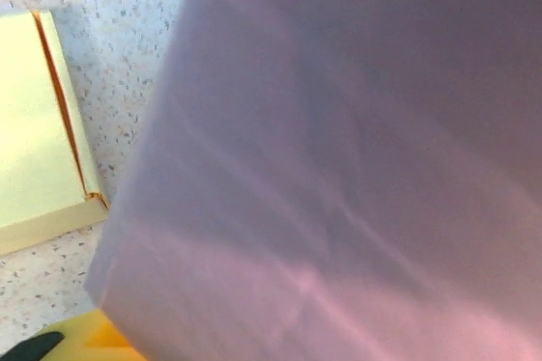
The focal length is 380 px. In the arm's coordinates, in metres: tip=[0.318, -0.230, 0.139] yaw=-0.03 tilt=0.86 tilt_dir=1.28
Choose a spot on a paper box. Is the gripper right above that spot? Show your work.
Paper box: at (35, 186)
Spot straight below the gripper: (217, 295)
Gap right in the picture ≈ -0.087 m
Gap up in the picture ≈ 0.043 m
Picture right, in the arm's axes = (cos(yaw), sin(yaw)) = (cos(-0.03), sin(-0.03)) = (1.000, -0.030)
Picture up, in the arm's axes = (-sin(yaw), cos(yaw)) = (0.030, 1.000)
Move = gap right * picture right + gap up * picture up = -0.087 * (1.000, -0.030) + 0.043 * (0.030, 1.000) = (-0.086, 0.046) m
Goal = tip + move = (0.318, -0.230) + (-0.086, 0.046) = (0.232, -0.184) m
Distance to move = sqrt((-0.086)^2 + 0.046^2) = 0.098 m
Lined up (within 0.02 m)? 0.098 >= 0.02, so no
